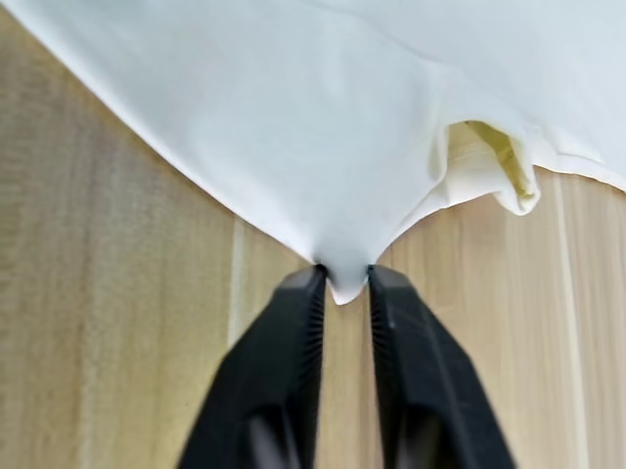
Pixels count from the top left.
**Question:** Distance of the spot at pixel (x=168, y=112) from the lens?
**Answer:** 9.2 centimetres from the camera.

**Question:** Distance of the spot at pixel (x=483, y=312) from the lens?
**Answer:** 15.2 centimetres from the camera.

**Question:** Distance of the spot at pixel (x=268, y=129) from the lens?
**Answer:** 10.2 centimetres from the camera.

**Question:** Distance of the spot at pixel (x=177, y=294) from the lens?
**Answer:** 9.1 centimetres from the camera.

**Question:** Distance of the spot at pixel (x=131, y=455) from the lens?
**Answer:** 7.9 centimetres from the camera.

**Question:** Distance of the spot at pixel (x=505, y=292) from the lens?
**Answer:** 16.1 centimetres from the camera.

